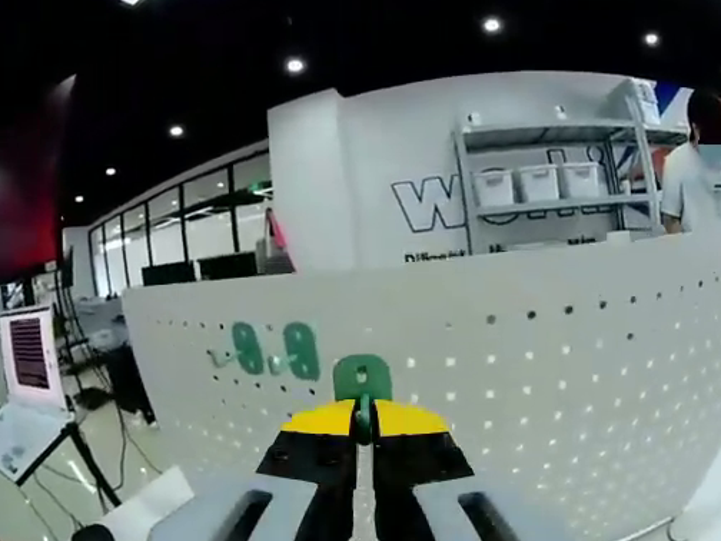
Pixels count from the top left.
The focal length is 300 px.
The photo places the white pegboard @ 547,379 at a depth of 0.16 metres.
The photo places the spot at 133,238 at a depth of 4.40 metres.
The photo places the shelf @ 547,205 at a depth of 1.68 metres.
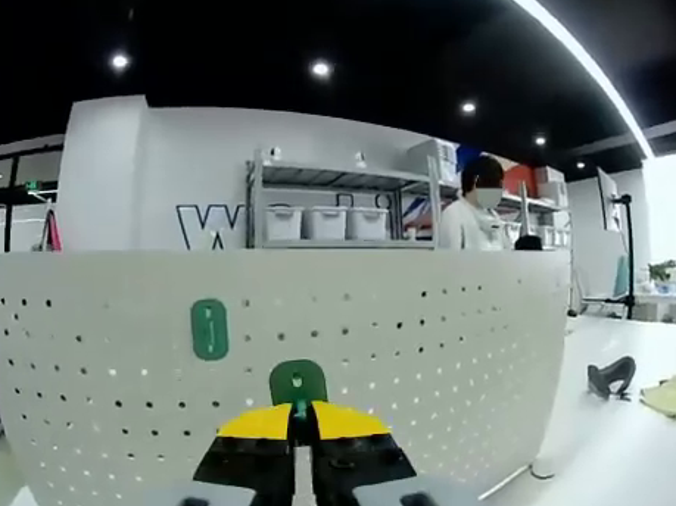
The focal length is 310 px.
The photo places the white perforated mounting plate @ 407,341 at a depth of 0.26 metres.
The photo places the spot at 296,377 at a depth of 0.12 metres.
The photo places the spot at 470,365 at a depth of 0.30 metres.
